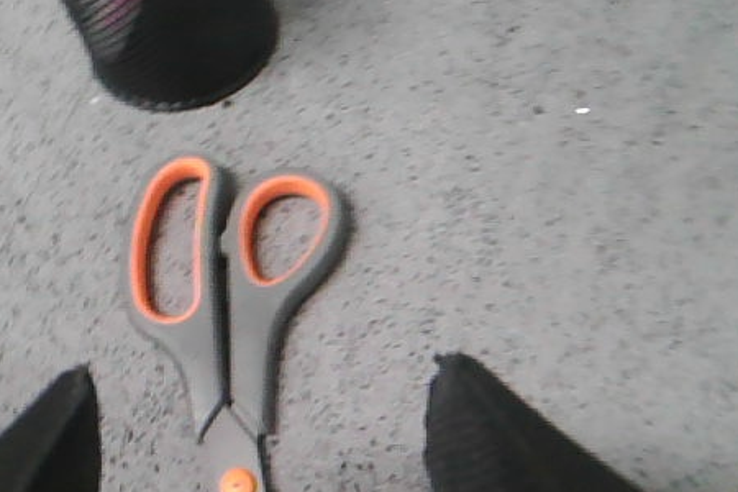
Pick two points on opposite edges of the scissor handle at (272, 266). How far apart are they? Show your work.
Physical size: about 7.3 cm
Edge pixels: (231, 370), (310, 174)
Size in pixels = sqrt((310 - 231)^2 + (370 - 174)^2) = 211 px
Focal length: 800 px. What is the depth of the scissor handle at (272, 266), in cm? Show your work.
Distance = focal length * physical size / size in pixels = 800 * 7.3 / 211 = 27.7 cm
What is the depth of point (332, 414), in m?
0.24
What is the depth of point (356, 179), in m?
0.29
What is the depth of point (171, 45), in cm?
30.0
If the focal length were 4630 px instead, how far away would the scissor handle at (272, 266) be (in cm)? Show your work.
Distance = focal length * physical size / size in pixels = 4630 * 7.3 / 211 = 160.2 cm
